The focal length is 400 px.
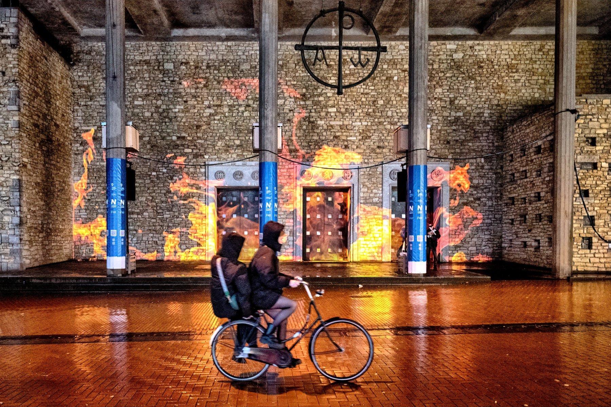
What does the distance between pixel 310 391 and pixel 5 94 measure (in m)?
13.5

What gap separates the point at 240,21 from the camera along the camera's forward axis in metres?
14.6

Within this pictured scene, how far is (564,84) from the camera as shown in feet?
38.4

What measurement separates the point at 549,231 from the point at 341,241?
6996 millimetres

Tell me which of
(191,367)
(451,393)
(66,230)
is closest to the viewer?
(451,393)

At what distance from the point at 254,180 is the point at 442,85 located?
8.13m

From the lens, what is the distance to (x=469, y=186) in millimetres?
15297

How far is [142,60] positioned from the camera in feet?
49.4

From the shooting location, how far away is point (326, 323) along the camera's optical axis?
4.01 metres

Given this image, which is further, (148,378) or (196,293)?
(196,293)

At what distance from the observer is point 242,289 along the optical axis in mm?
3969

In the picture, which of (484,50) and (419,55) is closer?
(419,55)

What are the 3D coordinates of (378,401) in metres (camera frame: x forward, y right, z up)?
(3.63, 0.67, -1.81)

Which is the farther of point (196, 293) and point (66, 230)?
point (66, 230)

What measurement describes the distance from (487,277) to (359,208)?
209 inches

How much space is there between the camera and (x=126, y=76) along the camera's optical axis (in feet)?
48.5

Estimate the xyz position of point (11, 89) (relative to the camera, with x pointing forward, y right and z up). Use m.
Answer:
(12.20, -9.05, 3.50)

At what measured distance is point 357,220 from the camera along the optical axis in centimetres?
1495

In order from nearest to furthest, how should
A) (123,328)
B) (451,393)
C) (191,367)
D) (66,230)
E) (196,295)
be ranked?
(451,393)
(191,367)
(123,328)
(196,295)
(66,230)

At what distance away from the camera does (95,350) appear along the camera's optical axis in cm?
525

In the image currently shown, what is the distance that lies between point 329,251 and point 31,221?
10.1 meters

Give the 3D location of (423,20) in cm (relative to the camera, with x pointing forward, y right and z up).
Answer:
(1157, 344, 534)

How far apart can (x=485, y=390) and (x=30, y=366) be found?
504 centimetres
